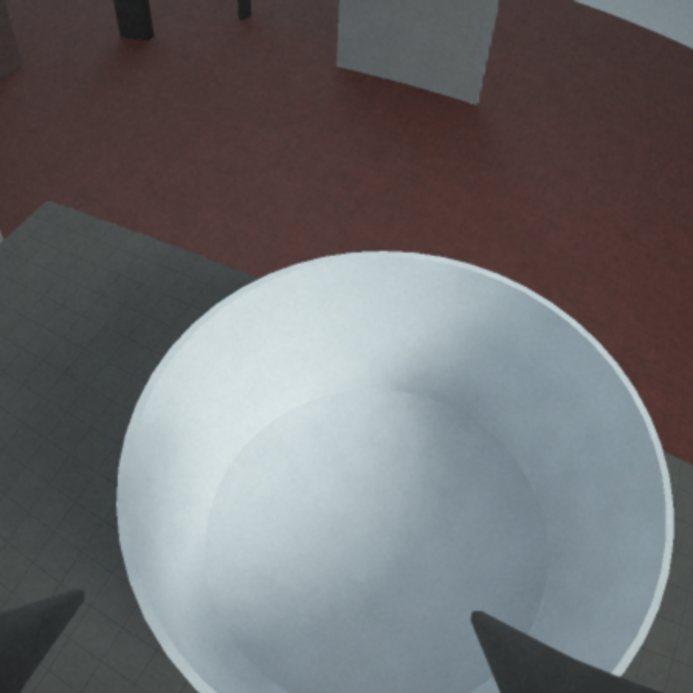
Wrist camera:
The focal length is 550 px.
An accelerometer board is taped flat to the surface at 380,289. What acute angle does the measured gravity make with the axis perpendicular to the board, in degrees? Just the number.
88

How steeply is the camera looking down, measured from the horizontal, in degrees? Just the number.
53

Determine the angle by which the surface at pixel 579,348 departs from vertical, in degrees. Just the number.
1

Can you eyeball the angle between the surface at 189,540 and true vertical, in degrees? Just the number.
15

